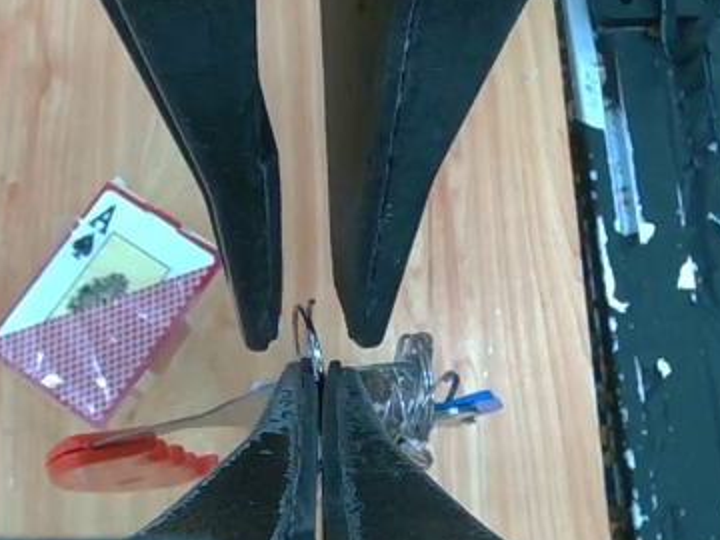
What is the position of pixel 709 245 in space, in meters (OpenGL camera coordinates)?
(0.158, 0.011, -0.397)

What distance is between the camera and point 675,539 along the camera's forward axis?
14.15 inches

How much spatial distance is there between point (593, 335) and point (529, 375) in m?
0.042

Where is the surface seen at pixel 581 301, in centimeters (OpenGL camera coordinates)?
(9.8, -1.4, -38.9)

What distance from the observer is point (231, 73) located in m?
0.108

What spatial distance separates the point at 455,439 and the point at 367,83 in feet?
0.868

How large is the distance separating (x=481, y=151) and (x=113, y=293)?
180 millimetres

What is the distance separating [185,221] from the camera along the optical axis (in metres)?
0.396

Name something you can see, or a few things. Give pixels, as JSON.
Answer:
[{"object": "thin metal keyring", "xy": [307, 325]}]

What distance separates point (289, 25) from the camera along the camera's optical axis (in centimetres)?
42.7

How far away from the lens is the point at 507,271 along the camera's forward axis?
1.286ft

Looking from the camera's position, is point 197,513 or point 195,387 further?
point 195,387

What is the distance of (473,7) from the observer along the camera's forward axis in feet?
0.356

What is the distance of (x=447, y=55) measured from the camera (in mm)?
114

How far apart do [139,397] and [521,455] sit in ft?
0.542

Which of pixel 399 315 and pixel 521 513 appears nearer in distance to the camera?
pixel 521 513

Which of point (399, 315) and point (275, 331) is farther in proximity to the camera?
point (399, 315)

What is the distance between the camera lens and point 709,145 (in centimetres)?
41.0
